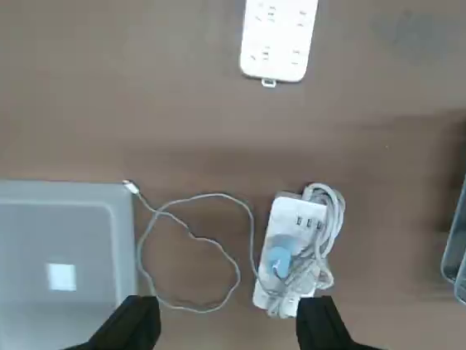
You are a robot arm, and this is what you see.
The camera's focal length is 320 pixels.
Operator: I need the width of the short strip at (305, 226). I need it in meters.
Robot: 0.090m
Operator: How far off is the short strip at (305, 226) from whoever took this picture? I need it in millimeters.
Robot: 439mm
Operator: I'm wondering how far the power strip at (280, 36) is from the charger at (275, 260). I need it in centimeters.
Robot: 27.2cm
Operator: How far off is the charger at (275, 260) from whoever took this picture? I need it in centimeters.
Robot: 41.9cm
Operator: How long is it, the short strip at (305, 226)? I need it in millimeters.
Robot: 206mm
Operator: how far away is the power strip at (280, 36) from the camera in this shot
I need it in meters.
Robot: 0.370m
